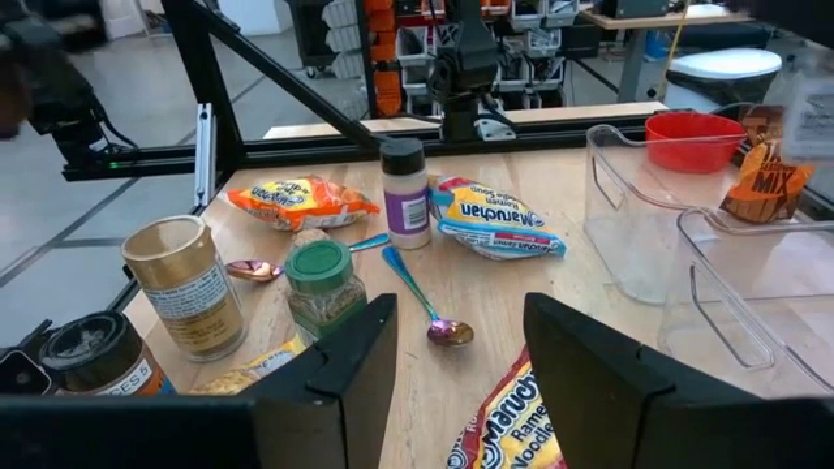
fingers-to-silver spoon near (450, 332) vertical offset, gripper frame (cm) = down 13
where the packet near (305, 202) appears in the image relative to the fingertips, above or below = above
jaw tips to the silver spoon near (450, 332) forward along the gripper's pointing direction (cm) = 19
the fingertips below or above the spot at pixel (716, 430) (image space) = above
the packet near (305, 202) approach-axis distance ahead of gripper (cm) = 34
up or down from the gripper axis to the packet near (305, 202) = down
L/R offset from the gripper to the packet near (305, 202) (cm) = left 13
